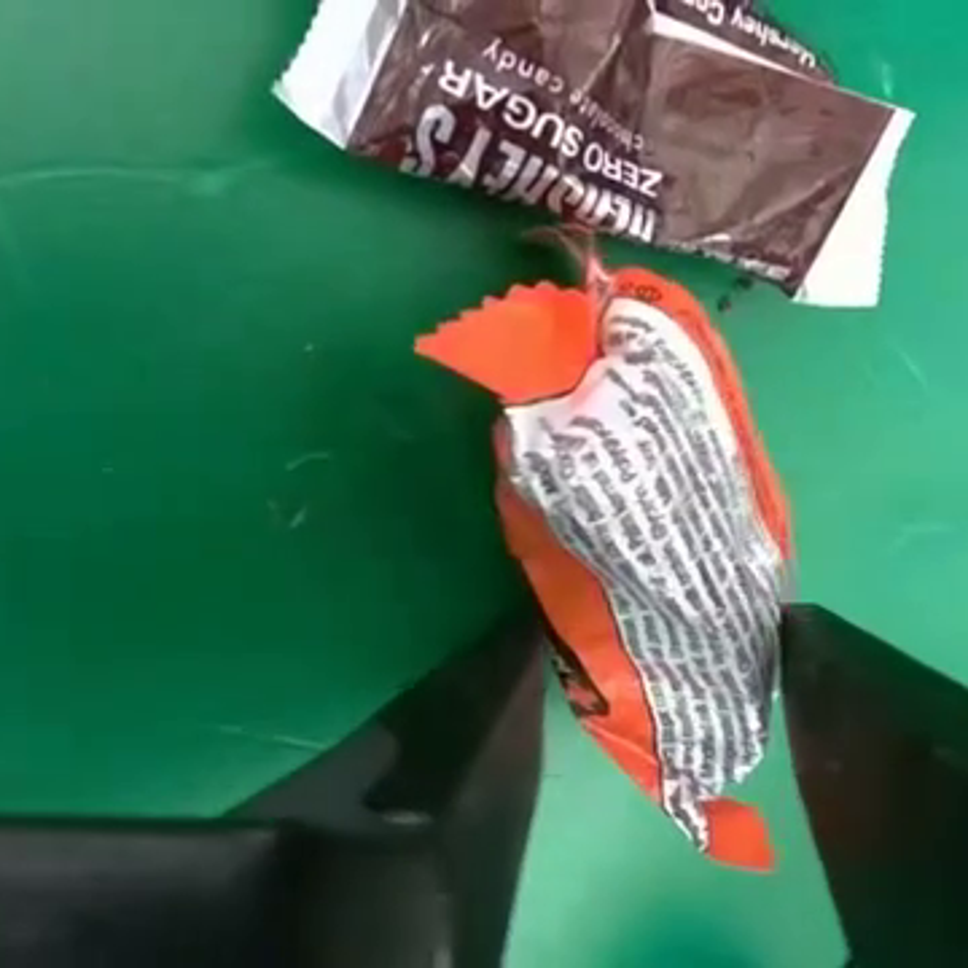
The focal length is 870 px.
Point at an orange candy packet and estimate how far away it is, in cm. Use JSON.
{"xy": [643, 512], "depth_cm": 8.6}
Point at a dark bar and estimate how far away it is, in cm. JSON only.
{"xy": [598, 122], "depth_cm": 8.9}
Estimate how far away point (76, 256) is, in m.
0.08
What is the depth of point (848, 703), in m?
0.08
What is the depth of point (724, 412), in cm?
9.1
